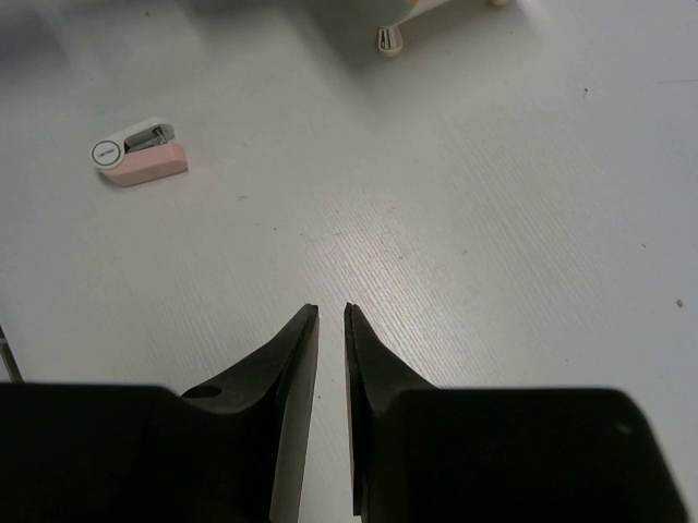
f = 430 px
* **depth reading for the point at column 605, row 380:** 13.2 inches
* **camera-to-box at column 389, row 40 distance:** 15.0 inches
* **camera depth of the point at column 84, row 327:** 12.6 inches
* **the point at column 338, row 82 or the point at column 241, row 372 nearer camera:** the point at column 241, row 372
